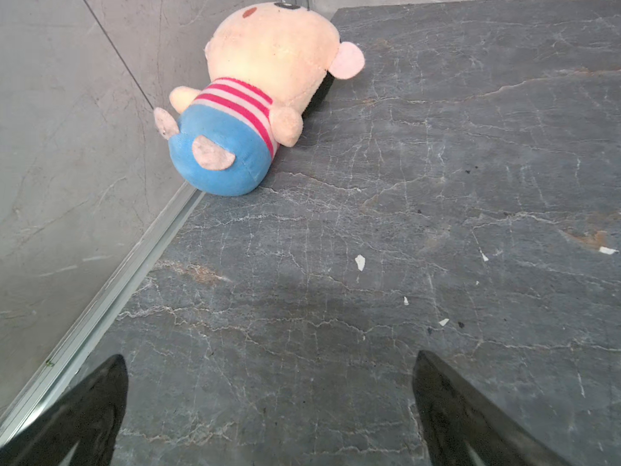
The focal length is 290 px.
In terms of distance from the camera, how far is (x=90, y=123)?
0.218 m

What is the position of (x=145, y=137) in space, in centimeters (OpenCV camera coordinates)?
(-16.9, -9.2, 26.8)

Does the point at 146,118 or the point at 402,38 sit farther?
the point at 402,38

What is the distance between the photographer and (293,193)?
23.7 cm

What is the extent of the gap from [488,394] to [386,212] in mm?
108

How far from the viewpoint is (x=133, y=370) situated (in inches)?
7.23

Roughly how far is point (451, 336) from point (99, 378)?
16.5 cm

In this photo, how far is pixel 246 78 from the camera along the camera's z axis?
21.0 cm

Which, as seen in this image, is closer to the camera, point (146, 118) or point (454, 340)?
point (454, 340)

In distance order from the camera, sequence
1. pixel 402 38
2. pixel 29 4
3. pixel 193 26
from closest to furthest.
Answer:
pixel 29 4
pixel 193 26
pixel 402 38

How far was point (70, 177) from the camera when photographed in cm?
21.7

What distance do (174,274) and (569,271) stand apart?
249 millimetres

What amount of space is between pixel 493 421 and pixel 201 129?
199 millimetres

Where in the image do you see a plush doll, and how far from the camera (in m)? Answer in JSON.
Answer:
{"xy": [242, 113], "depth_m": 0.198}

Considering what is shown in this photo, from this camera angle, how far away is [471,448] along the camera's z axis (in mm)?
78

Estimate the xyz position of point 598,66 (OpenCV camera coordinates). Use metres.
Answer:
(0.224, -0.124, 0.252)

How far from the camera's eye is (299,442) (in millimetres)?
156

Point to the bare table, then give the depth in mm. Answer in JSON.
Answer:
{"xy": [349, 233], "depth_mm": 211}

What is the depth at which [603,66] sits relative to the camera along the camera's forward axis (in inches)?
9.88
